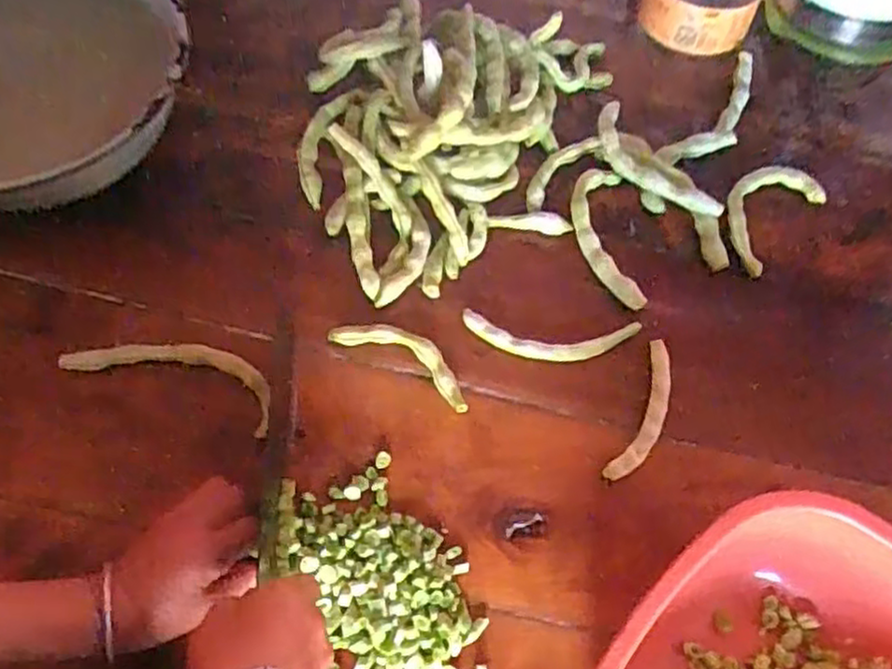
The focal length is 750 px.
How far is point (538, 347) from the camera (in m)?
0.577
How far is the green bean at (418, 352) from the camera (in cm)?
57.9
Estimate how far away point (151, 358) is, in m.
0.555
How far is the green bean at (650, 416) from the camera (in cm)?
56.7
